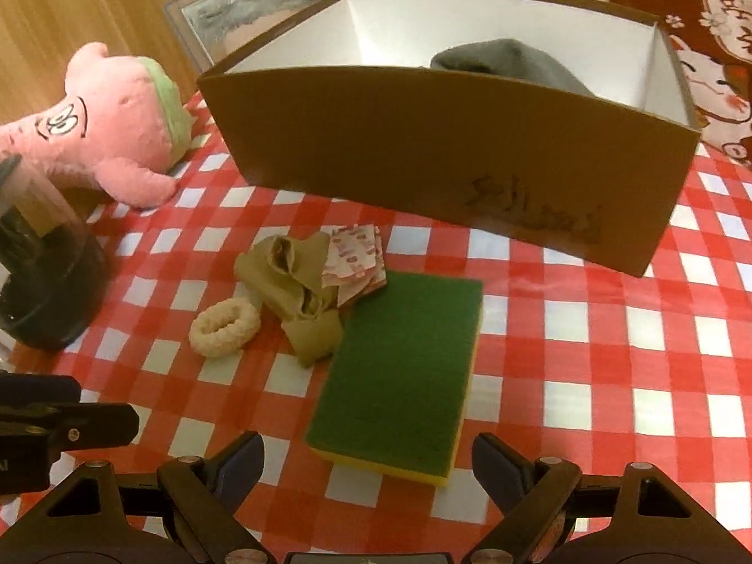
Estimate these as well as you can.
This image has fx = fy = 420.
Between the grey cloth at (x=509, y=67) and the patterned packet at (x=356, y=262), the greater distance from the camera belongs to the grey cloth.
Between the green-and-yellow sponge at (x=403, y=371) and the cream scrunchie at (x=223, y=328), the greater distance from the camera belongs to the cream scrunchie.
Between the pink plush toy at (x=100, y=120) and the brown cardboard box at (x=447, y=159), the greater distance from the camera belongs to the pink plush toy.
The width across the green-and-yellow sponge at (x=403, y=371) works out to 7.0 centimeters.
